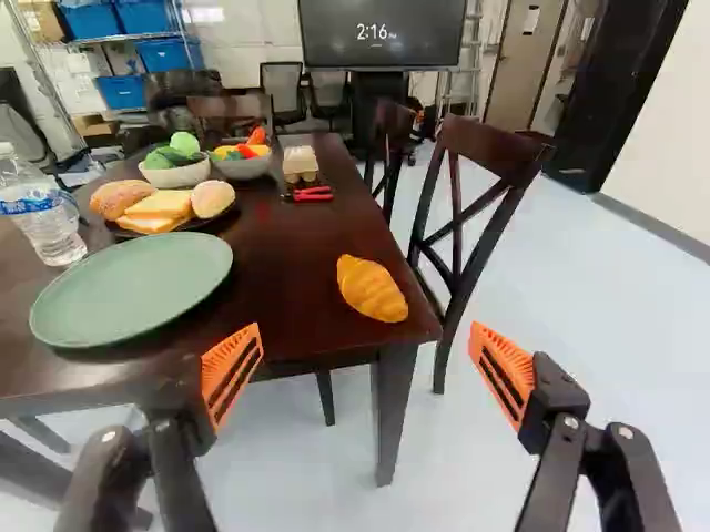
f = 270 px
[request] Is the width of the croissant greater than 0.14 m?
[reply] No.
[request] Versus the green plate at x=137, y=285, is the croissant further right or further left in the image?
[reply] right
